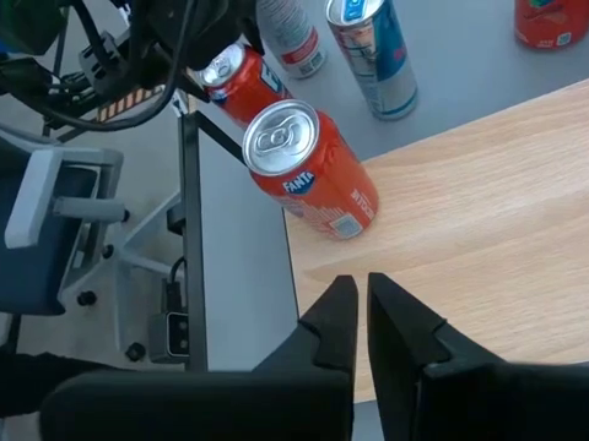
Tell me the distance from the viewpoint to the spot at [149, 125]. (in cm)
About 194.2 cm from the camera.
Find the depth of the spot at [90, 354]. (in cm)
That's 162.1 cm.
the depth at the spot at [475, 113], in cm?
About 37.3 cm from the camera.
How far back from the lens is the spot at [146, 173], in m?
1.826 m.
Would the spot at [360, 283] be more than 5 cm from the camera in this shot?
Yes.
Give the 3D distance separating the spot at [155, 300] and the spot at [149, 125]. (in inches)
34.4 in
